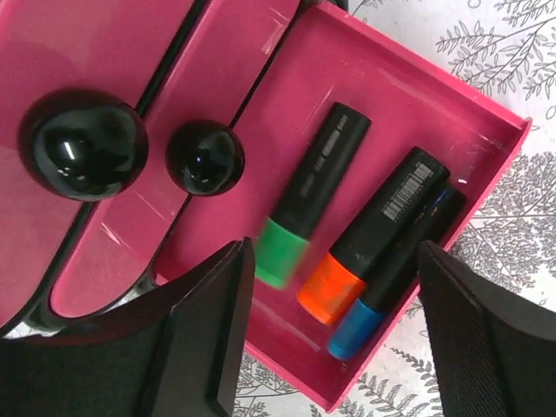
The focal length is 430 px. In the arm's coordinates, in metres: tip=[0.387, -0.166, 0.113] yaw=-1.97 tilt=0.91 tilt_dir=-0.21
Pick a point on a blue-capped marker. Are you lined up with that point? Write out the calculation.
Blue-capped marker: at (393, 276)
Spot straight below the gripper: (372, 229)
Offset right in the image: about 0.012 m
Offset up in the image: about -0.022 m
Image right, in the arm's axes = (cos(yaw), sin(yaw)) = (cos(-1.97), sin(-1.97)) = (-0.389, -0.921)
Image up, in the arm's axes = (-sin(yaw), cos(yaw)) = (0.921, -0.389)
Move = offset right * image right + offset up * image up = 0.012 * (-0.389, -0.921) + (-0.022) * (0.921, -0.389) = (-0.025, -0.002) m
Target = tip + move = (0.387, -0.166) + (-0.025, -0.002) = (0.362, -0.168) m
Length of the move = sqrt((-0.025)^2 + (-0.002)^2) = 0.025 m
Lined up (within 0.02 m)? 0.025 >= 0.02, so no
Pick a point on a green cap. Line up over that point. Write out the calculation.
Green cap: at (281, 247)
Spot straight below the gripper: (372, 229)
Offset right in the image: about -0.051 m
Offset up in the image: about -0.011 m
Image right, in the arm's axes = (cos(yaw), sin(yaw)) = (cos(-1.97), sin(-1.97)) = (-0.389, -0.921)
Image up, in the arm's axes = (-sin(yaw), cos(yaw)) = (0.921, -0.389)
Move = offset right * image right + offset up * image up = -0.051 * (-0.389, -0.921) + (-0.011) * (0.921, -0.389) = (0.010, 0.051) m
Target = tip + move = (0.387, -0.166) + (0.010, 0.051) = (0.397, -0.115) m
Length of the move = sqrt(0.010^2 + 0.051^2) = 0.052 m
Lined up already (within 0.02 m)? 0.052 >= 0.02, so no
